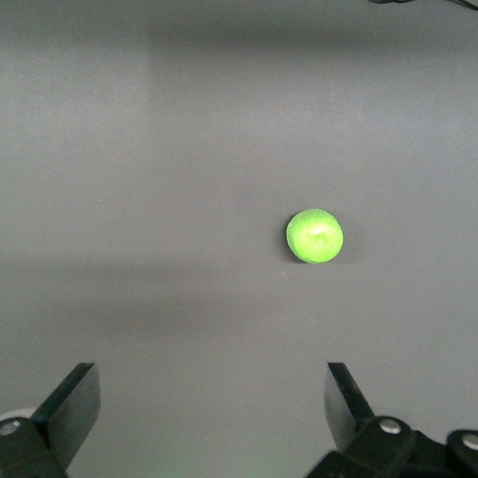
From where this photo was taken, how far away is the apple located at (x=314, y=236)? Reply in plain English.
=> The estimated depth of the apple located at (x=314, y=236) from the camera is 49.8cm.
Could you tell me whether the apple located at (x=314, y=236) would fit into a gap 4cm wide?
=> No.
